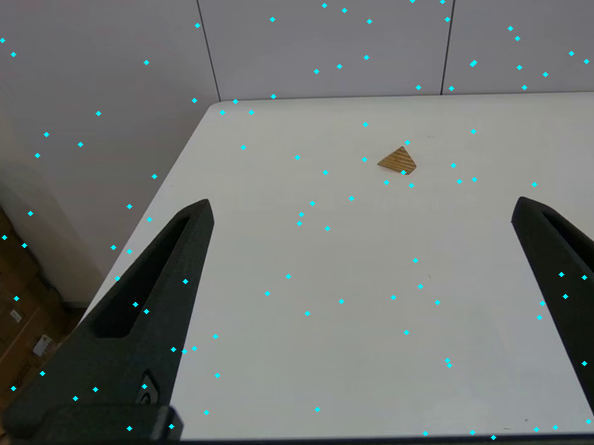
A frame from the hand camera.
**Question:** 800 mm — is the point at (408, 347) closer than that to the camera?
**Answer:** yes

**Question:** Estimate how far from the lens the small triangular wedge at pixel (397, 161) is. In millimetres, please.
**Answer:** The small triangular wedge at pixel (397, 161) sits about 536 mm away.

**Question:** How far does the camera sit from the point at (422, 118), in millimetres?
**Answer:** I'd estimate 634 mm.

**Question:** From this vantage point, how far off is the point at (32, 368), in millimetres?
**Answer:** It's about 1193 mm away.

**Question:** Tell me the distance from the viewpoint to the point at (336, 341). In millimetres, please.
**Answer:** About 331 mm from the camera.

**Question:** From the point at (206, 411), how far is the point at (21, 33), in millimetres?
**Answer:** The distance is about 730 mm.

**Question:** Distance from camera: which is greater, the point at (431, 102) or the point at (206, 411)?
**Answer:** That's the point at (431, 102).

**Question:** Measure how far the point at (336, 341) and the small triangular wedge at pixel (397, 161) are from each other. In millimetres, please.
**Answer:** Estimated: 295 mm.

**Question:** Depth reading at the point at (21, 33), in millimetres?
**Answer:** Close to 717 mm.

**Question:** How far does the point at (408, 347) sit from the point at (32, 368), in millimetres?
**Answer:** Around 1243 mm, point to point.

